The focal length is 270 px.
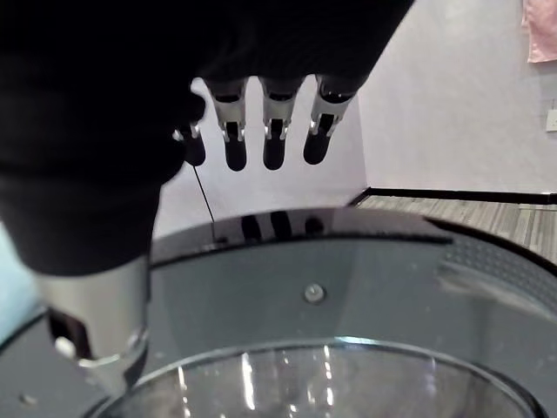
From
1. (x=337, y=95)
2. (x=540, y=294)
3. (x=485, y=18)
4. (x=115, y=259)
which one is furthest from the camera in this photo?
(x=485, y=18)

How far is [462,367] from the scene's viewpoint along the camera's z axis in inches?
4.48

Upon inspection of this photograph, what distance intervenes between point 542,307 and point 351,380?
0.08 m

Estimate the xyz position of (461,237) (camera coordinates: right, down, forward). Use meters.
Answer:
(0.060, 0.004, 0.087)

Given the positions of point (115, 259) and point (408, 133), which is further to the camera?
point (408, 133)

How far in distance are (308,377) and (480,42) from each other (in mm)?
1427

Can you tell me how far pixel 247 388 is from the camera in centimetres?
13.9

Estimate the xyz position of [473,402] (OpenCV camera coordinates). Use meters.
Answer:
(0.088, 0.078, 0.119)

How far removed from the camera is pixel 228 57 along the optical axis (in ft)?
0.20

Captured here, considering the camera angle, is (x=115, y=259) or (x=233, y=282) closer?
(x=115, y=259)

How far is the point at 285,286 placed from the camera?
0.342ft

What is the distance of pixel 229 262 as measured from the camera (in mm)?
99

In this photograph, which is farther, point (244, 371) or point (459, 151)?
point (459, 151)

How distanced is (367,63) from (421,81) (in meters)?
1.41

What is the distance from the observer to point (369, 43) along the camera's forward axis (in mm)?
68

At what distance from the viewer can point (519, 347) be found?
0.316ft

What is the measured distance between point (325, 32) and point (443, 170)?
1.53 metres

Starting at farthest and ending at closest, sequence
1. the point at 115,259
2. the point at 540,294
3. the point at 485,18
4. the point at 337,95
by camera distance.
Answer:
the point at 485,18 → the point at 337,95 → the point at 540,294 → the point at 115,259

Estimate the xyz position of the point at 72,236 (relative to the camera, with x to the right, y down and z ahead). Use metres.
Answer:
(-0.040, 0.002, 0.054)

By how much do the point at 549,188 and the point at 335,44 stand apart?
1.61 metres

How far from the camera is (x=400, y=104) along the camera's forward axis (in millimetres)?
1273

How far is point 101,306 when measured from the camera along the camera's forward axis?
6.4cm
